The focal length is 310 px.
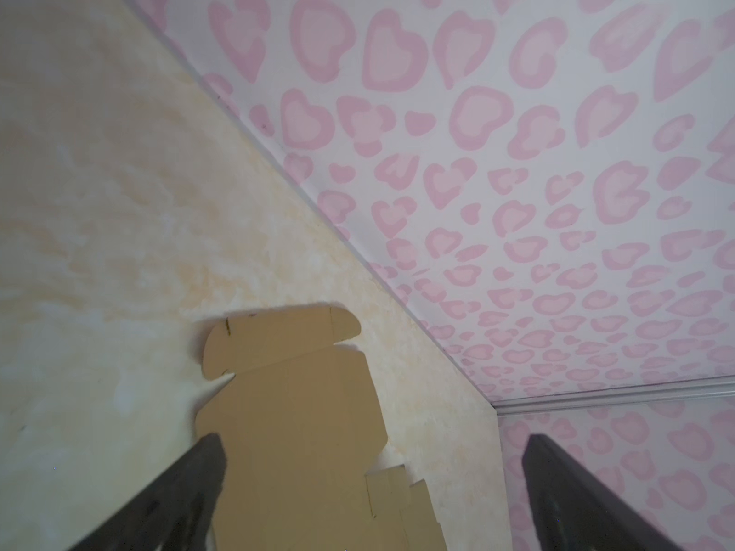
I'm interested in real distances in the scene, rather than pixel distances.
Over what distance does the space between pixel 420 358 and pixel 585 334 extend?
1.213 ft

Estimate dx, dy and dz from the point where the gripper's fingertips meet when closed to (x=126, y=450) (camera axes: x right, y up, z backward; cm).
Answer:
(-16.3, -5.9, -11.6)

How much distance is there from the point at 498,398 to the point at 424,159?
767mm

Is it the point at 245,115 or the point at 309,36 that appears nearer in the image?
the point at 309,36

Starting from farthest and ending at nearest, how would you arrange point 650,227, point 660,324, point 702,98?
point 660,324 → point 650,227 → point 702,98

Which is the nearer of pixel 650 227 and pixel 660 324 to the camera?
pixel 650 227

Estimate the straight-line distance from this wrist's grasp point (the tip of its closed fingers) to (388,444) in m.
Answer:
0.392

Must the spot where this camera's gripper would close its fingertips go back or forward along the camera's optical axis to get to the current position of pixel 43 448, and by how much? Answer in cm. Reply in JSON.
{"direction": "forward", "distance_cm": 8.7}

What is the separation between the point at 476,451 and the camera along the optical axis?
2.262 ft

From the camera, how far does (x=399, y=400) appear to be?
1.627ft

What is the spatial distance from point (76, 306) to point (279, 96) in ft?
0.965

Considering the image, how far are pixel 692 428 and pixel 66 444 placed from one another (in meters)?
1.070

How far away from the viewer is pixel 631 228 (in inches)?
17.87

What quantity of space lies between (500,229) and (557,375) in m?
0.508

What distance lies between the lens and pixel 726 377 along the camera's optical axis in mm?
674

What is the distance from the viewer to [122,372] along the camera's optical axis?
0.723ft

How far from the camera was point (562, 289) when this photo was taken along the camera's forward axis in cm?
55.9

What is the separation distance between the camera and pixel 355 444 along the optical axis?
387 millimetres

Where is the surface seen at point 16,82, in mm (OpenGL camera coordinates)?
(-242, 125, -217)

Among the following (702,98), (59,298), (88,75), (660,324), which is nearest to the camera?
(59,298)

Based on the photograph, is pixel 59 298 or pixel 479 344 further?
pixel 479 344

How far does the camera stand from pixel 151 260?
0.839 ft

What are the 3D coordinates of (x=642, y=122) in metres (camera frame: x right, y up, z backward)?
(0.320, 0.166, -0.352)

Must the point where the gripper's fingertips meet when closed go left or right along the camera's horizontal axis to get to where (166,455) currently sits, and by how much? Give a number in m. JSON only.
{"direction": "left", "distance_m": 0.147}

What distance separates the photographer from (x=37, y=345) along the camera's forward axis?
0.623ft

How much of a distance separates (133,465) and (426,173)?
1.348 ft

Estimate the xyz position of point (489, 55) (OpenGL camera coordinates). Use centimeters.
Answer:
(12.9, 21.7, -32.3)
